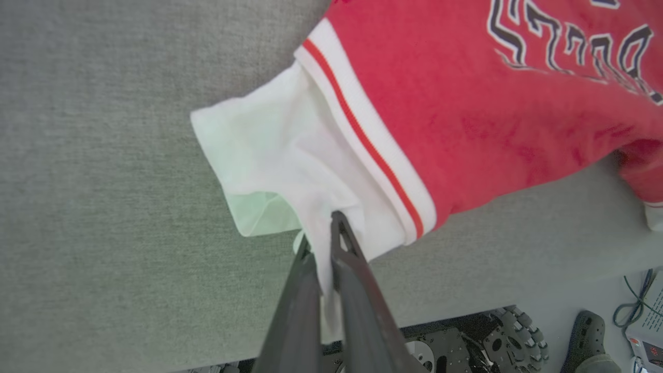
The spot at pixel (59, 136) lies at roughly 92 millimetres from the camera.
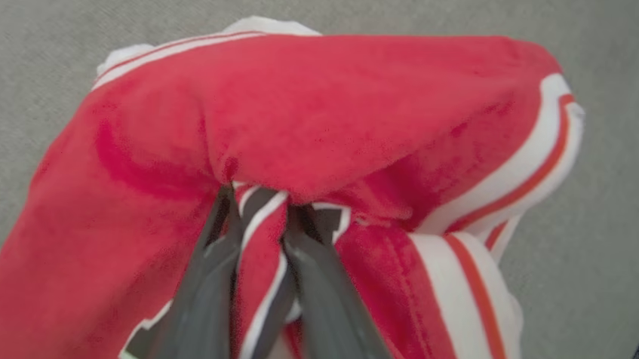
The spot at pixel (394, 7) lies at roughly 232 millimetres from the camera.
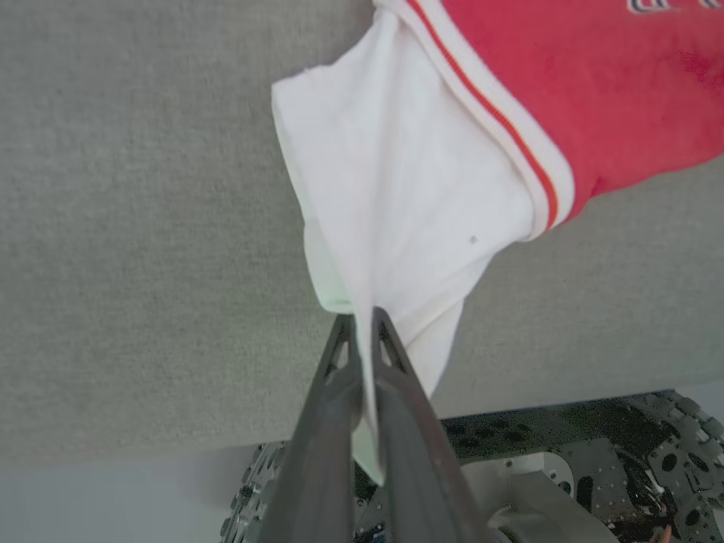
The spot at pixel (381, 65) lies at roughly 121 millimetres from the camera.
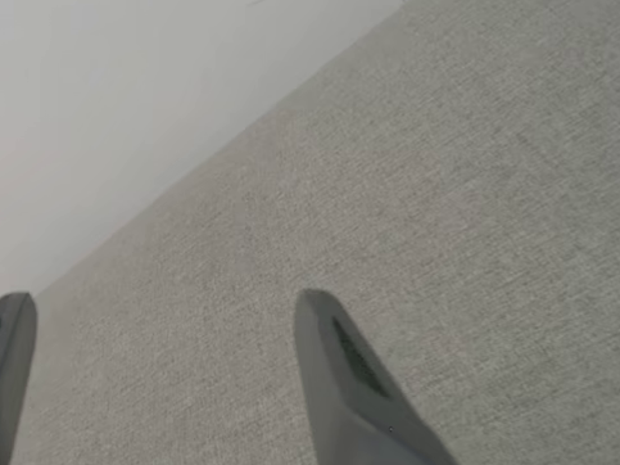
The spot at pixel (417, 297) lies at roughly 252 millimetres from the camera.
